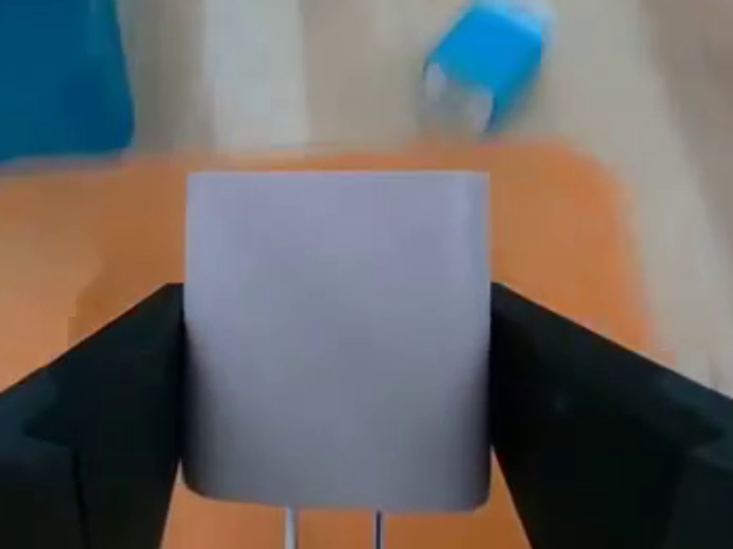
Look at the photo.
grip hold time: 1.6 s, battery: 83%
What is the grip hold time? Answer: 1.6 s
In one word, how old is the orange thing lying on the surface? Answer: Unknown
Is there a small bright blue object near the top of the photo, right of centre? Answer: Yes, there is.
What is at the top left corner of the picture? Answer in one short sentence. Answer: It is part of a blurry dark blue object.
how wide would u say the object at 332,336 is
Tell me briefly. Answer: Just about 39 millimeters.
